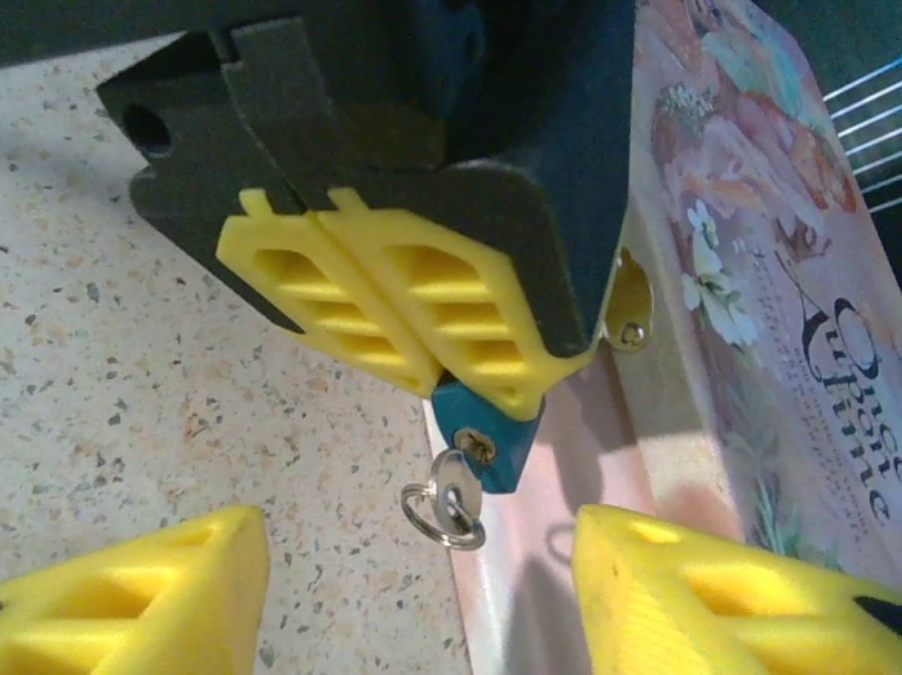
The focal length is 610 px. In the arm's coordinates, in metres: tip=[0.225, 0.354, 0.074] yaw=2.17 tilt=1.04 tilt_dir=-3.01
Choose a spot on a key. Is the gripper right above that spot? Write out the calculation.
Key: pixel (451, 484)
Going straight down, the gripper lands at: (251, 550)
Offset right in the picture ≈ 0.011 m
Offset up in the picture ≈ 0.009 m
Picture right, in the arm's axes = (cos(yaw), sin(yaw)) = (cos(2.17), sin(2.17)) = (-0.564, 0.826)
Picture up, in the arm's axes = (-sin(yaw), cos(yaw)) = (-0.826, -0.564)
Move = offset right · picture right + offset up · picture up = 0.011 · (-0.564, 0.826) + 0.009 · (-0.826, -0.564) = (-0.014, 0.004) m
New position = tip + move = (0.225, 0.354) + (-0.014, 0.004) = (0.211, 0.358) m
Length of the move = √((-0.014)² + 0.004²) = 0.015 m
Lined up (within 0.02 m)? 0.015 < 0.02, so yes
